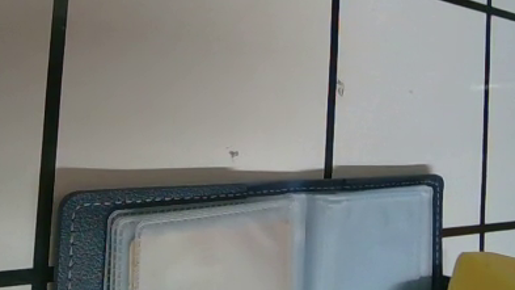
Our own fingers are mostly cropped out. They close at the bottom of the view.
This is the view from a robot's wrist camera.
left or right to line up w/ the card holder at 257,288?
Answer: Right, I think.
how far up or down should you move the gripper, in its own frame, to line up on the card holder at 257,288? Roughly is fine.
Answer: It's 2 inches down.
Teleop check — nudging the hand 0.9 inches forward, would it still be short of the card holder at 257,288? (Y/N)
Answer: Y
